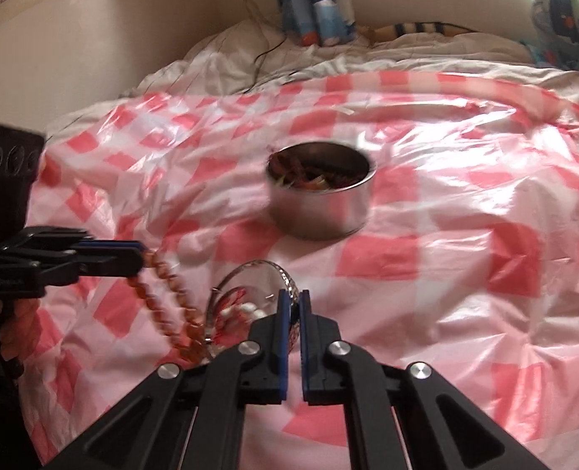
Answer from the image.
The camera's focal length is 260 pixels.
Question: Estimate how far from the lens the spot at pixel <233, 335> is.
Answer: 16.6 centimetres

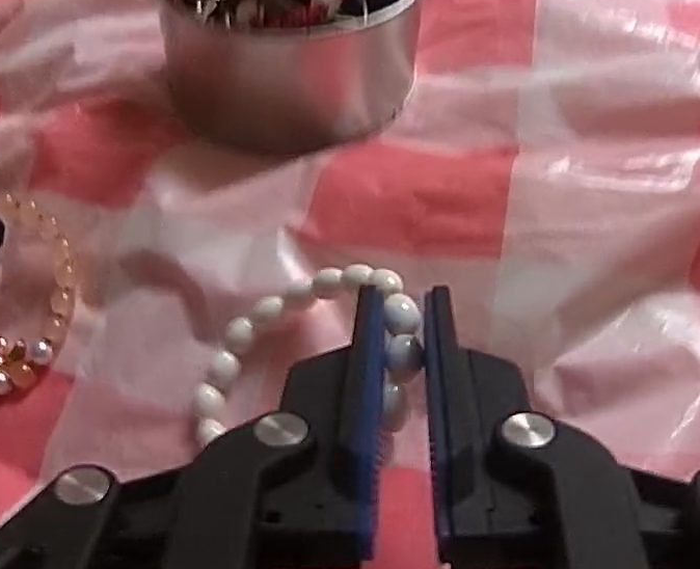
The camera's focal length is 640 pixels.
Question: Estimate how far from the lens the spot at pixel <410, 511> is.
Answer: 13.8 centimetres

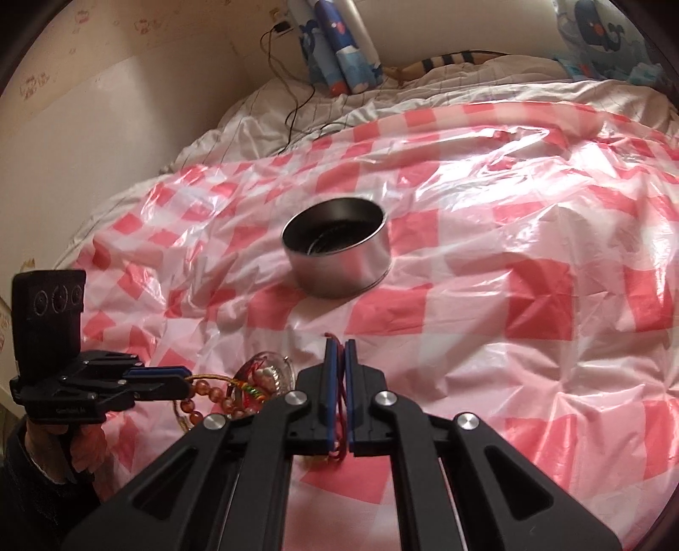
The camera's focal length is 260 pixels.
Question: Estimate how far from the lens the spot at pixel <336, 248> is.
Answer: 26.6 centimetres

